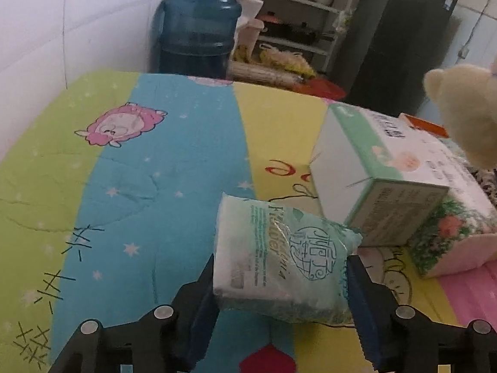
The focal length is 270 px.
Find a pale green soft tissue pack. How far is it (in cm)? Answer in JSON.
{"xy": [282, 257], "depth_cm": 10.5}
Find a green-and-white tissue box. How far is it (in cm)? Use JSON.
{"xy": [375, 177], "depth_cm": 13.8}
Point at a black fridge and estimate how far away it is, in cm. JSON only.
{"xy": [401, 35], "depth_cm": 156.2}
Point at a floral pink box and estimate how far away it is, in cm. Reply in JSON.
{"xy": [457, 238], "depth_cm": 14.8}
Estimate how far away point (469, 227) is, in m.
0.147
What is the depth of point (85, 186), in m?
0.153
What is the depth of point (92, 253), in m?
0.123
